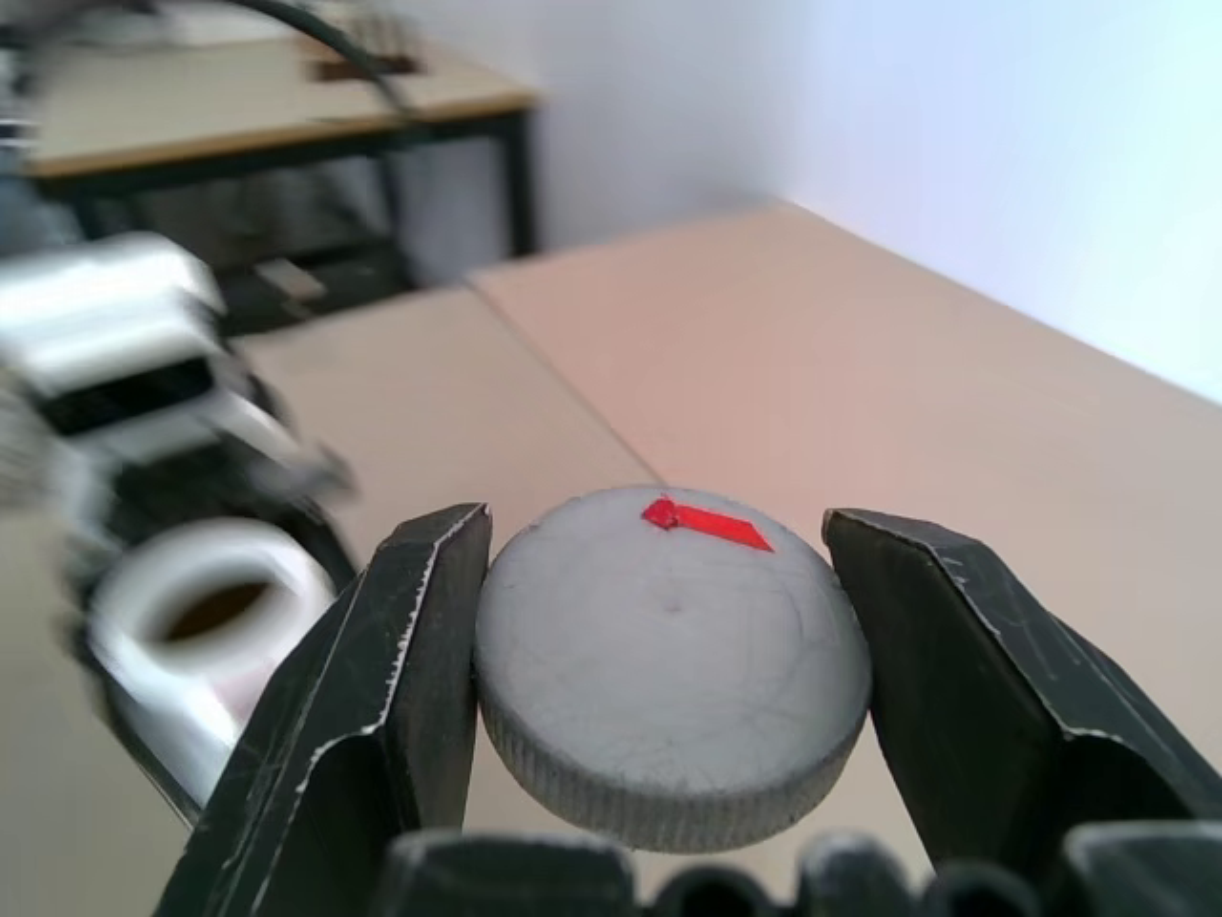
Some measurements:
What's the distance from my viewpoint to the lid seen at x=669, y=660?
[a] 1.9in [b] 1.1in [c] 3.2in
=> [c]
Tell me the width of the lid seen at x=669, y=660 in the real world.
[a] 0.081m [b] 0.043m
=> [b]
